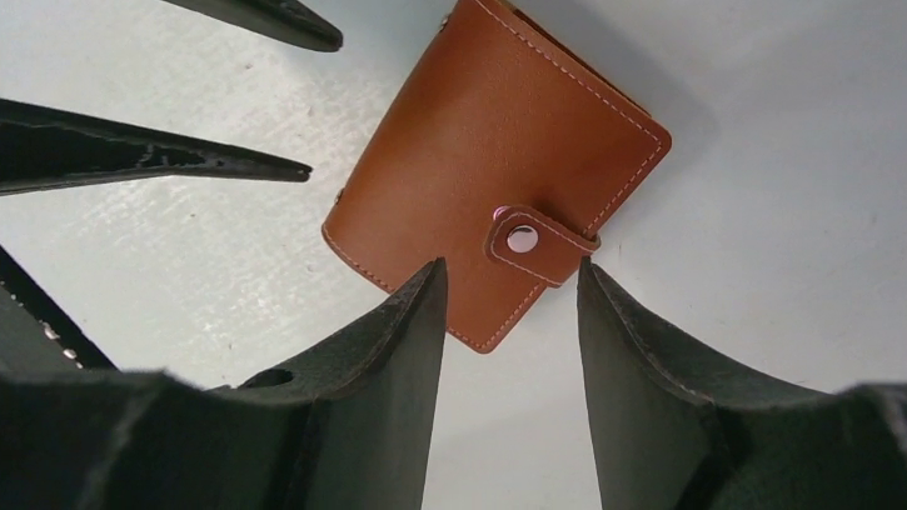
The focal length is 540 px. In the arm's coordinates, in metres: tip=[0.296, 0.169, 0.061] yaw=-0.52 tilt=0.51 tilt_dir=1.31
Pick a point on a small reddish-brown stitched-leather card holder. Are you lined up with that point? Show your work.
Small reddish-brown stitched-leather card holder: at (513, 150)
Where the gripper would land: (519, 241)
Error right in the image ≈ -0.004 m
Error up in the image ≈ 0.027 m
Image right, in the arm's axes = (cos(yaw), sin(yaw)) = (cos(-0.52), sin(-0.52)) = (0.868, -0.497)
Image up, in the arm's axes = (-sin(yaw), cos(yaw)) = (0.497, 0.868)
Move = error right · image right + error up · image up = -0.004 · (0.868, -0.497) + 0.027 · (0.497, 0.868) = (0.010, 0.025) m
New position = tip + move = (0.296, 0.169) + (0.010, 0.025) = (0.306, 0.194) m
Distance to move = √(0.010² + 0.025²) = 0.027 m
Lined up (within 0.02 m)? 0.027 ≥ 0.02, so no
